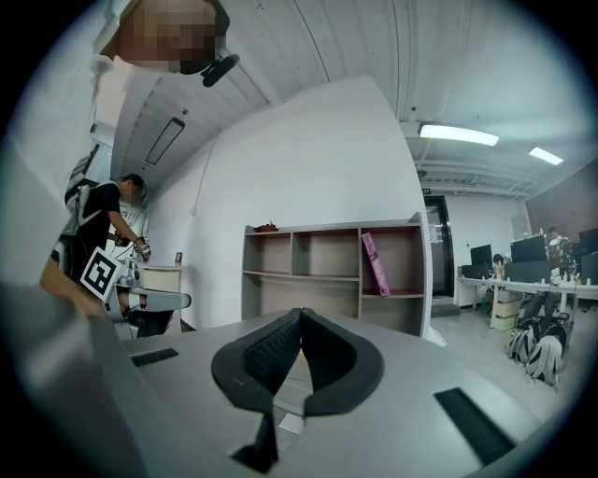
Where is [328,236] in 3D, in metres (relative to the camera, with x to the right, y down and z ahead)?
(0.141, -0.016, 0.734)

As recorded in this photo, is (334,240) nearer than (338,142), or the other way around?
(334,240)

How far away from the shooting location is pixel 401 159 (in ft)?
2.11

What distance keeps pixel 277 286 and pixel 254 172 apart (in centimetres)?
89.0

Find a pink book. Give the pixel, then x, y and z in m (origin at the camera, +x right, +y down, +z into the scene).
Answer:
(377, 265), at (0.272, 0.093, 0.471)

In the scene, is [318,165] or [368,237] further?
[318,165]

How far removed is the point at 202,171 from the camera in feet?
4.79

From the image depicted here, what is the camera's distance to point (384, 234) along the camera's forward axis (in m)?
0.62

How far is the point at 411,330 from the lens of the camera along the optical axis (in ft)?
1.49

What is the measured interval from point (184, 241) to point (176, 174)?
170.4 centimetres

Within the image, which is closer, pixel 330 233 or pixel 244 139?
pixel 330 233

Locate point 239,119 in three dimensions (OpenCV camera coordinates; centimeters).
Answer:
(-79.1, -154.8, 139.4)

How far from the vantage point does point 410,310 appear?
50.2cm

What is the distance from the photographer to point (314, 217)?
2.585ft

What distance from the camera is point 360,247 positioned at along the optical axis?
1.775 ft

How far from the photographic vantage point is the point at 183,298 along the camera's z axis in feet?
0.64

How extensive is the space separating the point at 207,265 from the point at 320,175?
1.16m

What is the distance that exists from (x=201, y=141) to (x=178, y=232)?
146.5cm
